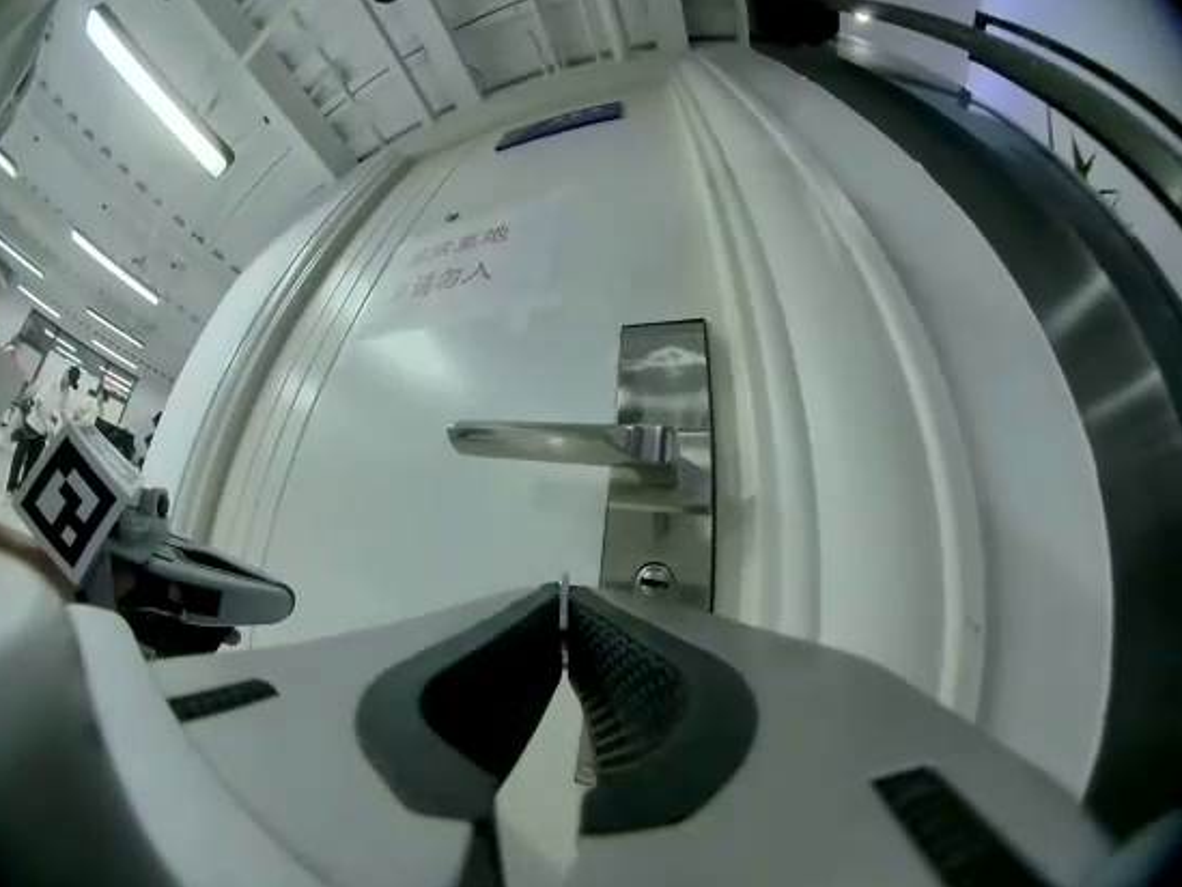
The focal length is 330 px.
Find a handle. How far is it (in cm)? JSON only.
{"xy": [558, 442], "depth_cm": 17.7}
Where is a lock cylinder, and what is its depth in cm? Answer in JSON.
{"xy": [653, 580], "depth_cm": 18.6}
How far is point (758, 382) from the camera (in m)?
0.199
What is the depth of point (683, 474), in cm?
20.7
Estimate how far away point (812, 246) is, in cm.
19.9
